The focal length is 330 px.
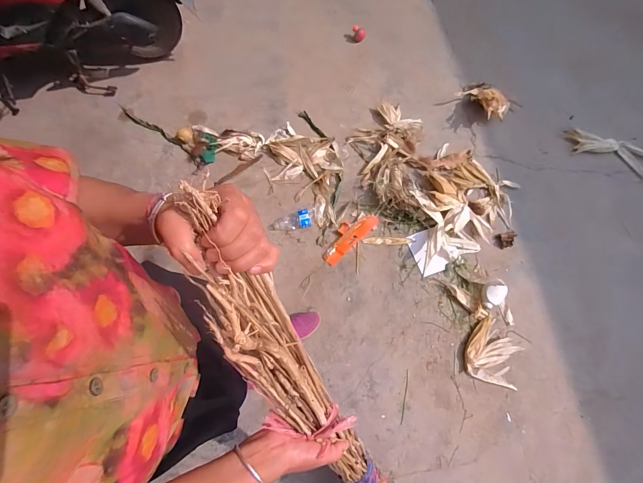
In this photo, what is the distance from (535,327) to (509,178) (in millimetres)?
697

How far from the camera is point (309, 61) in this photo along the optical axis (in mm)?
1904

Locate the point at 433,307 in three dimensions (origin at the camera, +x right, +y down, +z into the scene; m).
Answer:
(0.460, 0.272, 1.368)

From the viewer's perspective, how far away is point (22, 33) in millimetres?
1548

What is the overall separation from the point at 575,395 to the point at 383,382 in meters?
0.72

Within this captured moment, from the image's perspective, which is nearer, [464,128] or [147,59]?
[464,128]

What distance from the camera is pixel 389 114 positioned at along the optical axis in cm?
167.4

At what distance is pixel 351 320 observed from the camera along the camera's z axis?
135.8 centimetres

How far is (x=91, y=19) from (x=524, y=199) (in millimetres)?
2214

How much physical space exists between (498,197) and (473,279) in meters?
0.44

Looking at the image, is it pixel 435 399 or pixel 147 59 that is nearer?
pixel 435 399

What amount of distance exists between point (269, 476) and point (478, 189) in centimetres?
148.0

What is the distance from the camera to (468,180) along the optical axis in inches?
61.30

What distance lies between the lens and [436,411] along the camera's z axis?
1242 mm

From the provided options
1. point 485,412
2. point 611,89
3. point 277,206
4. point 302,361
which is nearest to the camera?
point 302,361

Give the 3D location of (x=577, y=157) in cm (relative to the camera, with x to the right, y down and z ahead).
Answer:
(127.5, -41.6, 165.6)

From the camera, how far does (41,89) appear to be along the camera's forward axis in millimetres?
1929

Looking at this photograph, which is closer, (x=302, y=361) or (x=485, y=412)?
(x=302, y=361)

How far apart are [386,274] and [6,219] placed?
1.30 metres

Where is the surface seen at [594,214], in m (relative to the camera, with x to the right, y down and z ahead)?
(1.299, -0.127, 1.580)

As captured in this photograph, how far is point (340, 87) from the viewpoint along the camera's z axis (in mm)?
1808

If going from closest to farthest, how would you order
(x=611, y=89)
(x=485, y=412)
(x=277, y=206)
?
(x=485, y=412)
(x=277, y=206)
(x=611, y=89)

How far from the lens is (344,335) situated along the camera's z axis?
4.386ft
